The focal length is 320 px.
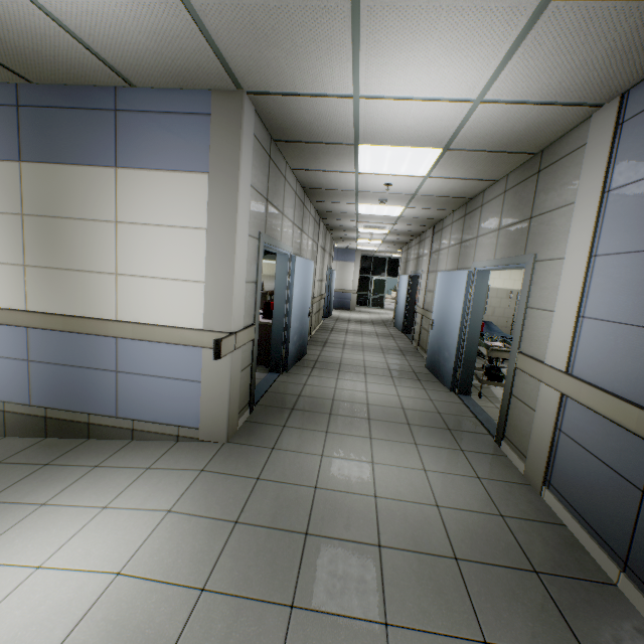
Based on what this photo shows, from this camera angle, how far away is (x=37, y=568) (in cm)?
188

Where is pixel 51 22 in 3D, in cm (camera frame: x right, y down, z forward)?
(-183, -202, 218)

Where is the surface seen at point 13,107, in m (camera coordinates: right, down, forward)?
(-2.95, -2.05, 3.08)

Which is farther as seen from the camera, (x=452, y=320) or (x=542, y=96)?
(x=452, y=320)

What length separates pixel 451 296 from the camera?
574cm

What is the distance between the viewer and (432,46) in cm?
209

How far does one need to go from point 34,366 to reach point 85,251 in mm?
1396

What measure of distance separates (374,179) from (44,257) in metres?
4.27

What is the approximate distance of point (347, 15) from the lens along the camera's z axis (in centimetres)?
190

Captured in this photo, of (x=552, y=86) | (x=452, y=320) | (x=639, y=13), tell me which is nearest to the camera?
(x=639, y=13)

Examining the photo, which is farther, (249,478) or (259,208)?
(259,208)

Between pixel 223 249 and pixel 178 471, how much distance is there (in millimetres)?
2020

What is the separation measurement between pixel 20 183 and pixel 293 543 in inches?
162

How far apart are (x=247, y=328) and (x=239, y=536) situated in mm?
1893

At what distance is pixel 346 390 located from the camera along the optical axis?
5.10 meters

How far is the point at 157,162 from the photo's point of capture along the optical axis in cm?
300

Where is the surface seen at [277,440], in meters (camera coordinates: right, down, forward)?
(-0.48, 1.26, 3.42)

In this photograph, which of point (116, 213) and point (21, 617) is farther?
point (116, 213)

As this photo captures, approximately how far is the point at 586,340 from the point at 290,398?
338 cm

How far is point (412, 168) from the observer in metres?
4.33

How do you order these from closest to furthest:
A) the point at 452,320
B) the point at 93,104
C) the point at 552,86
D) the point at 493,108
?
the point at 552,86, the point at 493,108, the point at 93,104, the point at 452,320

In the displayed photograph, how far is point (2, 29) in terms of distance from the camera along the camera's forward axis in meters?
2.29

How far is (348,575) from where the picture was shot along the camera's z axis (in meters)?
1.94
